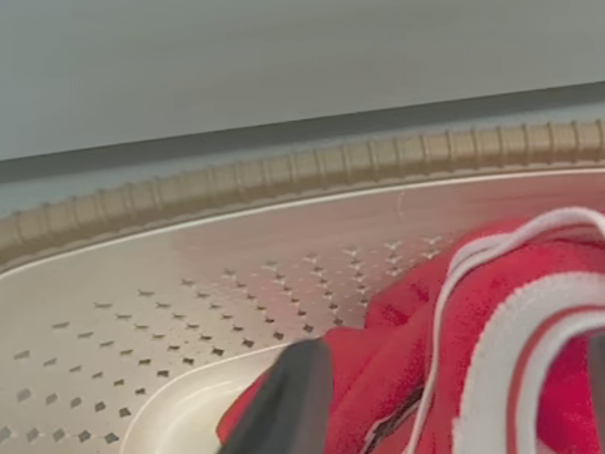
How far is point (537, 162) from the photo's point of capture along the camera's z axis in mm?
174

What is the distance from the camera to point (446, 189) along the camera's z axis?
0.176 m

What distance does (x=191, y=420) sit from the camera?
25.3 cm

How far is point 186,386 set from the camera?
252 mm

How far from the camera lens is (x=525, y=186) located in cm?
17.6
